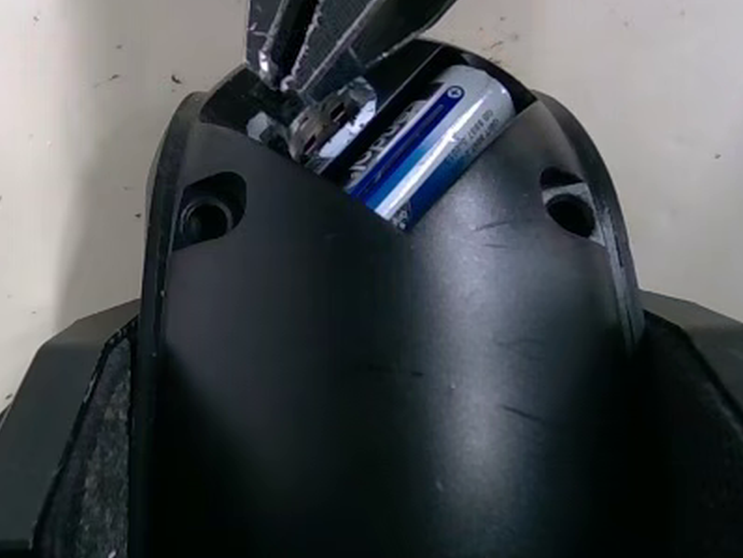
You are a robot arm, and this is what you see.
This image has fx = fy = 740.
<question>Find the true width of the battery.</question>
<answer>0.4 inches</answer>
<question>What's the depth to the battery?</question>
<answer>3.5 inches</answer>
